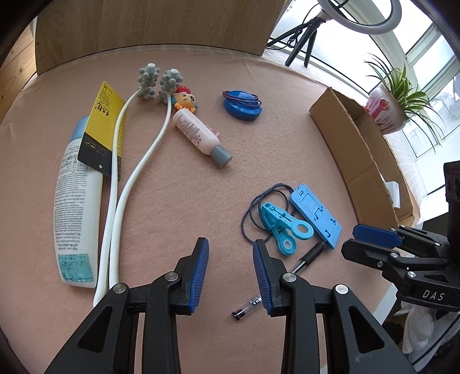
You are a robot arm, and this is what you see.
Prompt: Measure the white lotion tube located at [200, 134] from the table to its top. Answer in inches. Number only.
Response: 0.8

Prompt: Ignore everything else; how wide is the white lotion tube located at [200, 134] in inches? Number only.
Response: 0.8

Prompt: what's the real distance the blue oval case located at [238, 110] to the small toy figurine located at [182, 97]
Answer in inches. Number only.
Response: 2.6

